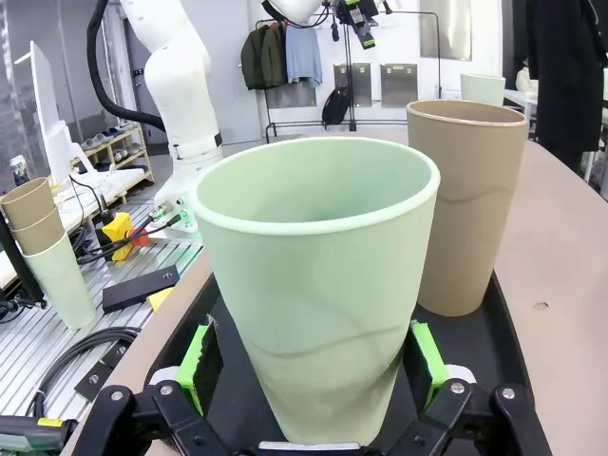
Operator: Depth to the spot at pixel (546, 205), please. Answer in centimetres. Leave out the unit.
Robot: 41.5
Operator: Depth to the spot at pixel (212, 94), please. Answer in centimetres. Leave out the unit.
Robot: 390.3
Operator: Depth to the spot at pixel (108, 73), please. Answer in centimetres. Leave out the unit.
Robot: 279.4
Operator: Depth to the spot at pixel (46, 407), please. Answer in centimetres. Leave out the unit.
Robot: 33.7
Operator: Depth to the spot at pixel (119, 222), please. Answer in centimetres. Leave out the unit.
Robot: 64.4
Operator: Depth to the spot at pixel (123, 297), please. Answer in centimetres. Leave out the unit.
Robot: 52.7
